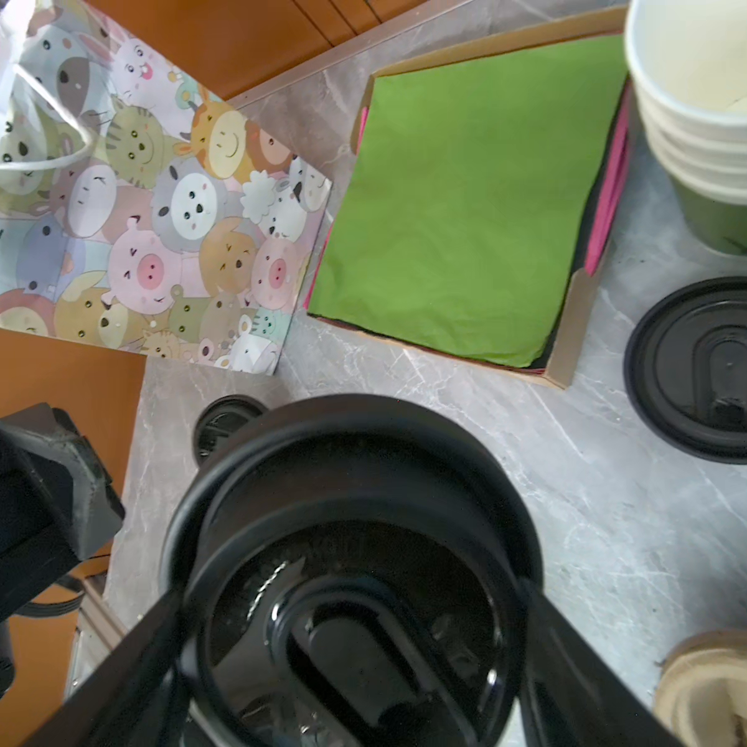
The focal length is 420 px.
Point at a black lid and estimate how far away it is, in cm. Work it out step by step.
Location: (738, 356)
Edges: (741, 277), (741, 462)
Apparent size = 462 - 277 = 185 px
Actual size: about 8.3 cm
Depth = focal length * actual size / apparent size = 420 * 8.3 / 185 = 18.8 cm
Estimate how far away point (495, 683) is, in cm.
8.5
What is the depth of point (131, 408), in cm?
71.3
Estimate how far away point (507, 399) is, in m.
0.31
